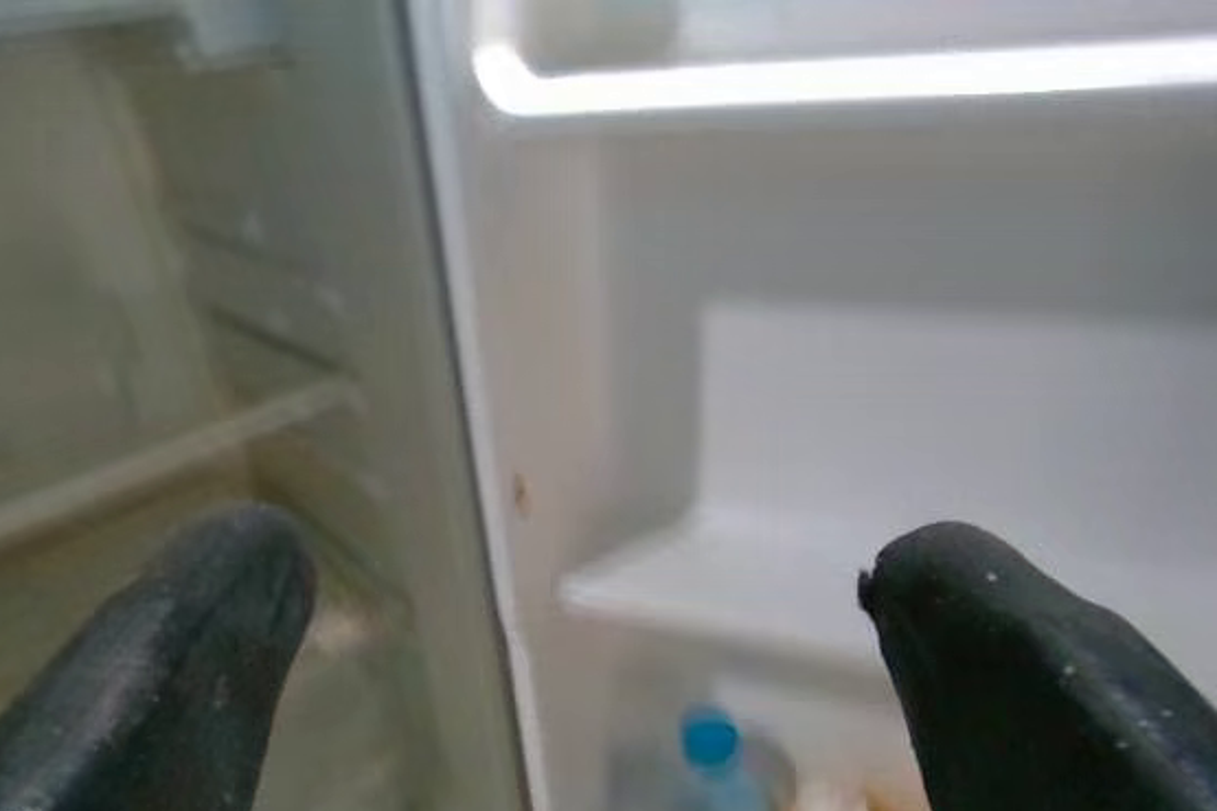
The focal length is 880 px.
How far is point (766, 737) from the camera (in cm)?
47.7
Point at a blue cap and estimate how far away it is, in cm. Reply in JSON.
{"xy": [707, 733], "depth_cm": 45.8}
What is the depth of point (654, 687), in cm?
46.1
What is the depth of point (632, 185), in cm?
33.7
